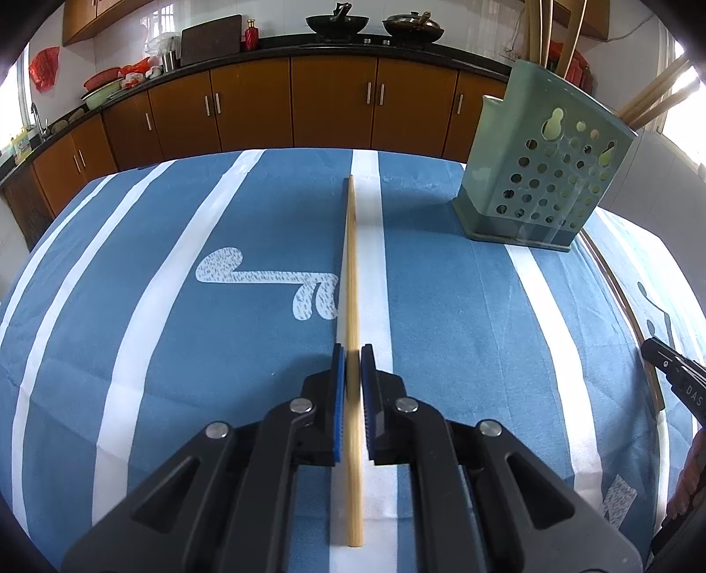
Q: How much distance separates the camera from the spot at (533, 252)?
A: 202 millimeters
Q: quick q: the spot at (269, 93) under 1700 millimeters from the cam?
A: yes
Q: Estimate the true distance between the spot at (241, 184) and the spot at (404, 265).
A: 177 millimeters
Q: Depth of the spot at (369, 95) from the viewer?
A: 1025 millimeters
